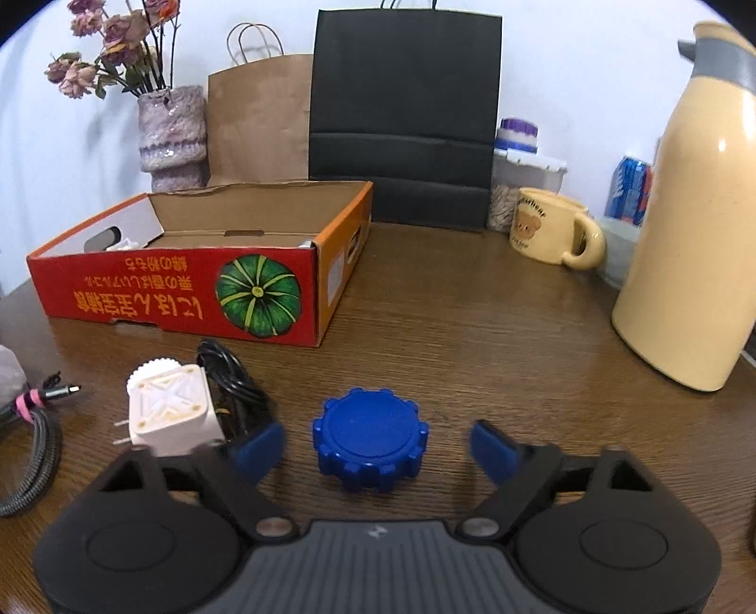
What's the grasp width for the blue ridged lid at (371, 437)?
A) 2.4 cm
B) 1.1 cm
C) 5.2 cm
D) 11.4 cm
C)
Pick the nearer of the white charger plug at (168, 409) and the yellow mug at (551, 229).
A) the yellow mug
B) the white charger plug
B)
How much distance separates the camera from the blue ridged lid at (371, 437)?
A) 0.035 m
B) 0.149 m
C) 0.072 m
B)
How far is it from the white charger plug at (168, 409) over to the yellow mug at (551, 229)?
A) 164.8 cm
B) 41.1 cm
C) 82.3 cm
B)
